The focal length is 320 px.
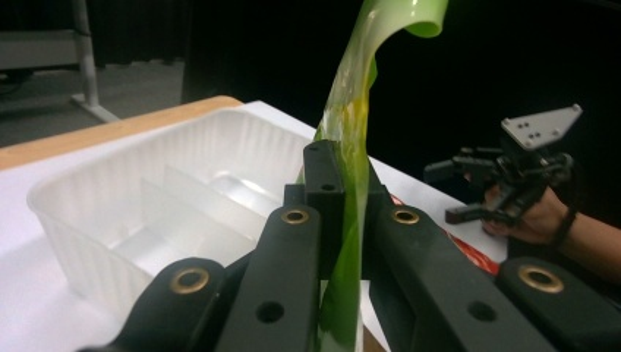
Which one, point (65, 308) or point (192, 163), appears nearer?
point (65, 308)

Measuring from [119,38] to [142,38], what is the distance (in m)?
0.16

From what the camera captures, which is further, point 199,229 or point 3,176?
point 3,176

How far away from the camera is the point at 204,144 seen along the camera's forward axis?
368mm

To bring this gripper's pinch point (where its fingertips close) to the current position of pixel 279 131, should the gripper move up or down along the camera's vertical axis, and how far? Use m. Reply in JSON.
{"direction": "up", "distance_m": 0.048}

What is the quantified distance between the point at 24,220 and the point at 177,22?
2431 mm

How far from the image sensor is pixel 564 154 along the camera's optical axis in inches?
14.37

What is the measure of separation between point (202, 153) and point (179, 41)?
241.6 cm

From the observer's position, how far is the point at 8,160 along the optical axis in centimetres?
36.9

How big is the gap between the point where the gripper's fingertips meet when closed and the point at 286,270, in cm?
5.4

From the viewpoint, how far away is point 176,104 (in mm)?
1944

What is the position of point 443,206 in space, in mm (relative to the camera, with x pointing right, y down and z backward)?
(211, 47, -506)

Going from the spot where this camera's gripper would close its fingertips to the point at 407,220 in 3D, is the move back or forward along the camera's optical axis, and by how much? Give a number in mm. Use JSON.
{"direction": "back", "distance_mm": 30}

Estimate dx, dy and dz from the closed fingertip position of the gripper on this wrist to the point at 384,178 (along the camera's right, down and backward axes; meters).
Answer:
(0.119, 0.008, -0.424)

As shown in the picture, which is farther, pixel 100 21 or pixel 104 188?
pixel 100 21

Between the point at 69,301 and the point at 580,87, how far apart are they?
86.7cm

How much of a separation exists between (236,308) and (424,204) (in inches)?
18.93

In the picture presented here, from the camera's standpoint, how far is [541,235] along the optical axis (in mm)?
425

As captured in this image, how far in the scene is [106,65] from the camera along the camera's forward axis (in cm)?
206.6

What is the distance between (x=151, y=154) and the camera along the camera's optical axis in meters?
0.29

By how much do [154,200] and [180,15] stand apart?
2.46 m

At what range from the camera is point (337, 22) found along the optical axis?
3.564 feet

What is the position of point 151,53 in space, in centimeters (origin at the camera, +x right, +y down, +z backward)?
(-114.7, -88.5, -227.8)

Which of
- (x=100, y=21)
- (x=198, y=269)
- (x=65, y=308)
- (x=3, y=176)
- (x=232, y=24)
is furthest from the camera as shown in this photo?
(x=100, y=21)

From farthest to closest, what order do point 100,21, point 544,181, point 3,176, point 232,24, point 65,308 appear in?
point 100,21, point 232,24, point 544,181, point 3,176, point 65,308

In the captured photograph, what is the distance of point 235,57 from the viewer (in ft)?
4.71

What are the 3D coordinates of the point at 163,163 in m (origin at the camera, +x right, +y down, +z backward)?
(-0.144, -0.013, -0.311)
